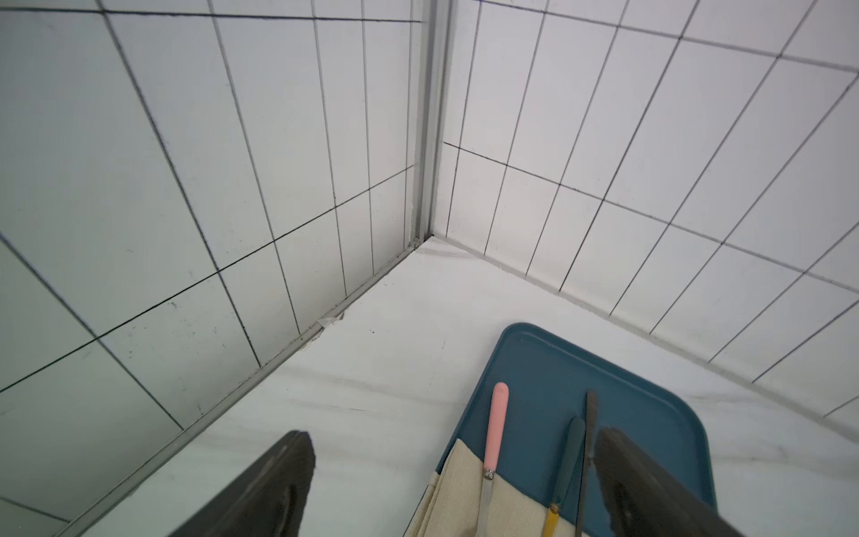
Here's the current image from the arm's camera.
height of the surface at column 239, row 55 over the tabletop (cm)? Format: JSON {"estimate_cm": 24.9}
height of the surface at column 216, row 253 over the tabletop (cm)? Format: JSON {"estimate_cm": 9.7}
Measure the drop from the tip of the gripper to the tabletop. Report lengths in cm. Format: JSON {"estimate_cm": 19.8}
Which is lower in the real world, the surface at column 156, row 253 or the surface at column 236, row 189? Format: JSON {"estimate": "surface at column 156, row 253"}
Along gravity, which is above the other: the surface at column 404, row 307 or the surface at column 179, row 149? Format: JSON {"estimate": "surface at column 179, row 149"}
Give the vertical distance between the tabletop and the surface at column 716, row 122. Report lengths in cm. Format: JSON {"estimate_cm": 25.5}
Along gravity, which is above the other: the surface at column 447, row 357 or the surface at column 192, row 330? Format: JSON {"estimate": "surface at column 192, row 330"}
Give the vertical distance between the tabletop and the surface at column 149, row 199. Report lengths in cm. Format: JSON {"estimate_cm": 16.1}
